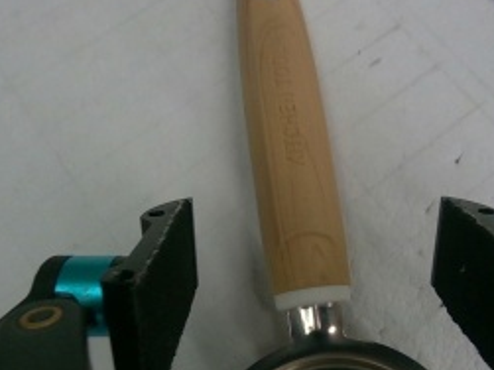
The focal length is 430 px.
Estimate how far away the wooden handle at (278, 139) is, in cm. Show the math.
Physical size ≈ 2.1 cm
Endpoints: (250, 144), (326, 132)
Apparent size = √((326 − 250)² + (144 − 132)²) = 77 px
Depth = focal length × physical size ÷ apparent size = 430 × 2.1 ÷ 77 = 11.7 cm
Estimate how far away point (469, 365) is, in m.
0.118
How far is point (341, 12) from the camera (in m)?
0.148
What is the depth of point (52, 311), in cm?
6.6
